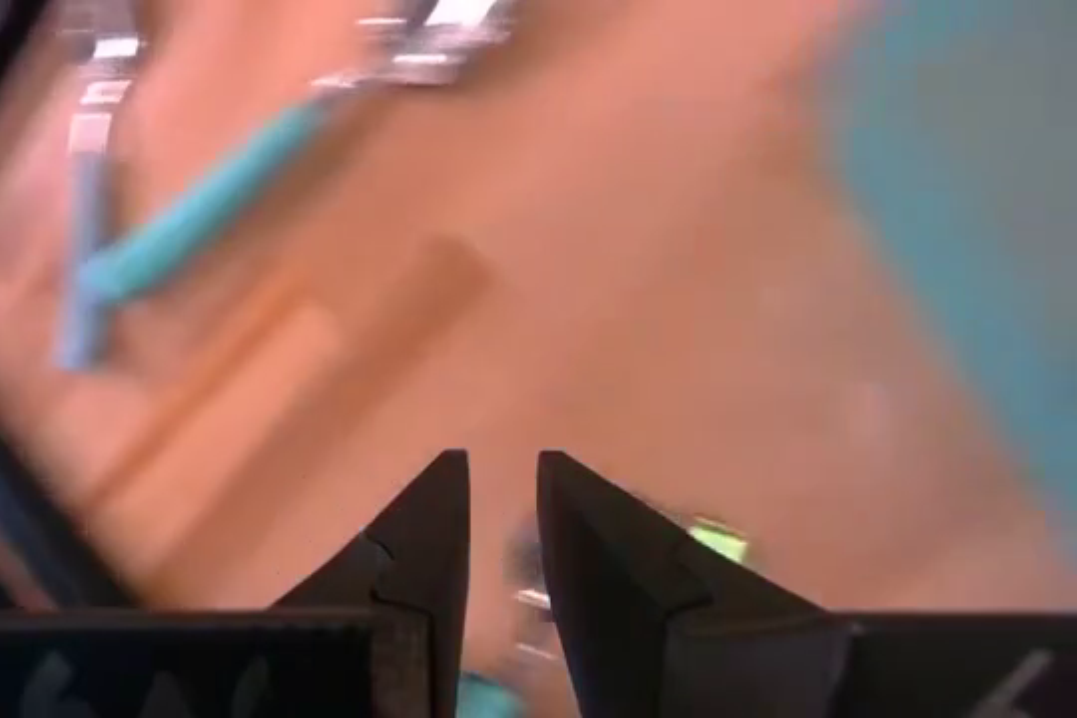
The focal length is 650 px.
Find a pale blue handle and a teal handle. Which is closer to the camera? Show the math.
Pale blue handle: at (82, 330), depth: about 27.1 cm
Teal handle: at (144, 258), depth: about 24.4 cm
Comparison: 24.4 < 27.1
Closer: teal handle
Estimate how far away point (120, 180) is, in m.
0.260
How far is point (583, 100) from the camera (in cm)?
20.2
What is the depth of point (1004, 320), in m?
0.173
